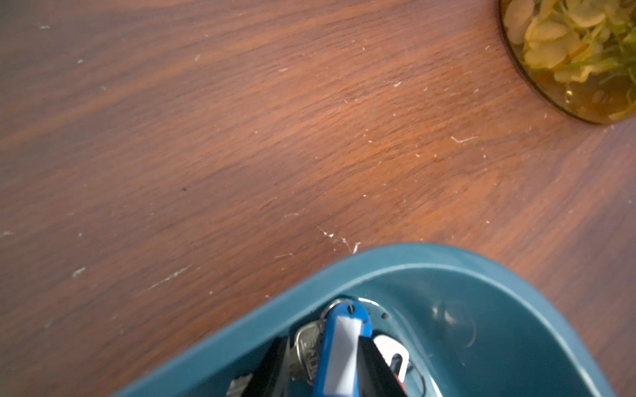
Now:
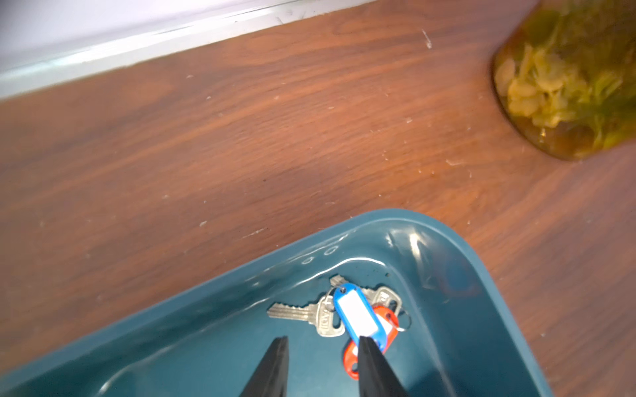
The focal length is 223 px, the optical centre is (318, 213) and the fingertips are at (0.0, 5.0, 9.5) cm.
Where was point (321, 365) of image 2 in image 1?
out of view
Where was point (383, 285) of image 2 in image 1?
[380, 333]
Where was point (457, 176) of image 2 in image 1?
[468, 158]
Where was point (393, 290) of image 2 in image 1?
[394, 338]
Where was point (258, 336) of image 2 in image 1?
out of view
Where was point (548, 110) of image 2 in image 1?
[580, 57]
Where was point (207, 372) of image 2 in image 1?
out of view
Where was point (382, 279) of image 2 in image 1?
[377, 324]
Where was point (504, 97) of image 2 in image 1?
[518, 45]
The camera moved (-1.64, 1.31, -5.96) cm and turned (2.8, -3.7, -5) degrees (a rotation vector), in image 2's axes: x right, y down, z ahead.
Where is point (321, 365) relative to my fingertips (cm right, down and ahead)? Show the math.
Match in image 1: out of view, so can't triangulate
Depth ~ 14.5 cm
Right of the camera ~ 0.2 cm
Down from the camera ~ 9.1 cm
From the fingertips = (right, down, depth) - fingertips = (0.2, 9.1, 14.5) - (0.0, 5.0, 9.5) = (0.2, 4.1, 5.0) cm
Would the fingertips close on that exact spot? no
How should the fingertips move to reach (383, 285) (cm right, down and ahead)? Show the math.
Match in image 1: (380, 333)
Lens distortion: small
Corrected for the turn = (380, 333) rotated by (-2.8, 3.7, 5) degrees = (386, 356)
Shift in y = 356 - 285 = 71 px
Pixels from centre = 356 - 213 = 143 px
Depth = (focal length * move down - pixels from centre * move ahead) / shift = (223 * 1.31 - 143 * (-5.96)) / 71 = (292.13 - (-852.28)) / 71 = 1144.41 / 71 = 16.1 cm
Right of the camera ~ 4.7 cm
Down from the camera ~ 4.8 cm
From the fingertips = (right, down, depth) - fingertips = (4.7, 4.8, 16.1) - (0.0, 5.0, 9.5) = (4.7, -0.2, 6.6) cm
Would the fingertips close on that exact spot? no
